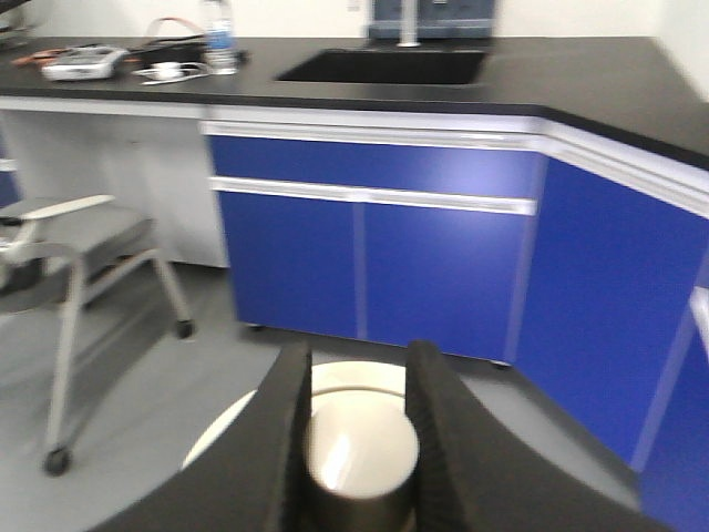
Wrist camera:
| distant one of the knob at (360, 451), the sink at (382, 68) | sink |
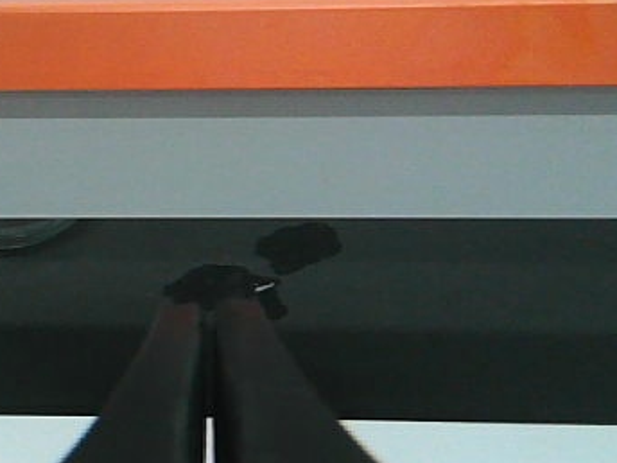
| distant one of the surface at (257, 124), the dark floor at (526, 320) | dark floor at (526, 320) |
